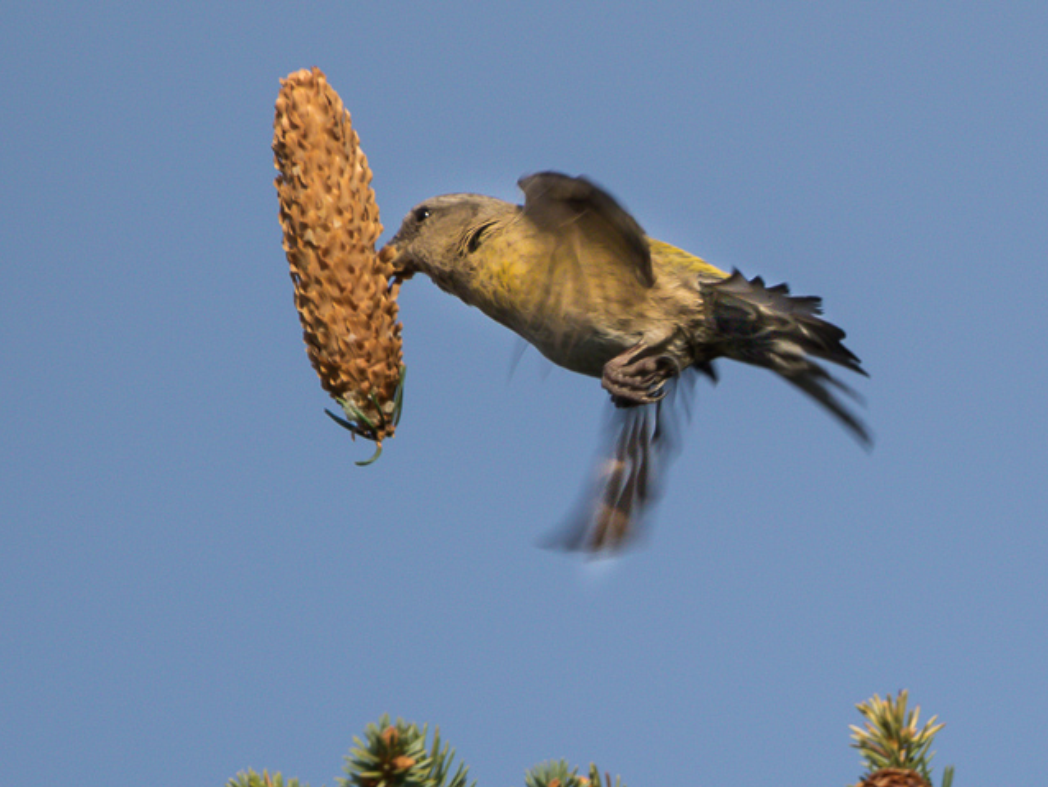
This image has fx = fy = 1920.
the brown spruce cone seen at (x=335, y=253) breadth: 1.1in
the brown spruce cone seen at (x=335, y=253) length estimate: 4.5in
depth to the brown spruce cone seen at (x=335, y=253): 23.0in
